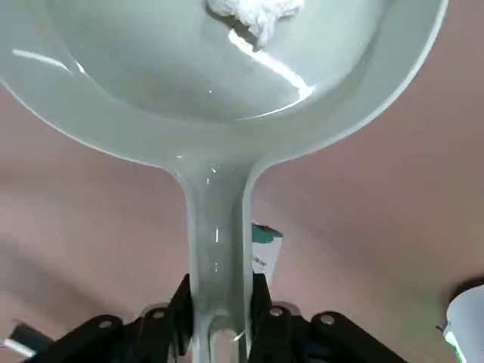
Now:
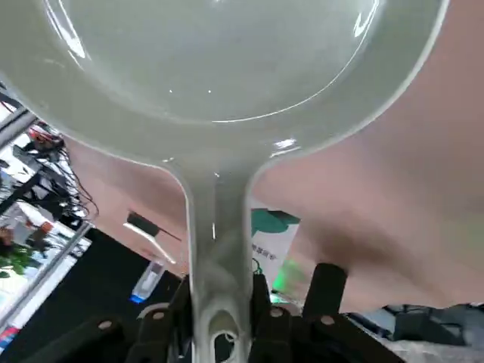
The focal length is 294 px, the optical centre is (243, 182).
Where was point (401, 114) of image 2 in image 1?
[336, 196]
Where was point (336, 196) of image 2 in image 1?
[277, 288]
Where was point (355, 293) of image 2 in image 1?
out of view
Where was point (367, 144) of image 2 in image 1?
[306, 228]
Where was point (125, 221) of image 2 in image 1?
[7, 338]
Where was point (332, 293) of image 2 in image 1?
out of view
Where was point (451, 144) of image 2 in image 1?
[384, 227]
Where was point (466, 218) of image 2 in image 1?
[408, 306]
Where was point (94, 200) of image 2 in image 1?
out of view
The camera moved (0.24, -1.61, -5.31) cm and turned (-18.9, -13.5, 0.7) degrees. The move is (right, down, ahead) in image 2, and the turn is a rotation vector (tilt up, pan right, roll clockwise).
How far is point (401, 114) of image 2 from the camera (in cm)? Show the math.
Same point in image 1: (336, 196)
Lens distortion: small
With the camera's turn undone = (336, 196) rotated by (18.9, 13.5, -0.7) degrees = (426, 90)
Disparity in x = 426 - 401 = 25 px
Pixels from centre = 426 - 243 = 183 px
Depth = (focal length · move right - pixels from centre · move ahead) / disparity = (294 · 0.24 - 183 · (-5.31)) / 25 = (70.56 - (-971.73)) / 25 = 1042.29 / 25 = 41.7 cm
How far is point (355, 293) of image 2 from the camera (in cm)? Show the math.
Same point in image 1: out of view, so can't triangulate
Estimated depth ≈ 92.9 cm
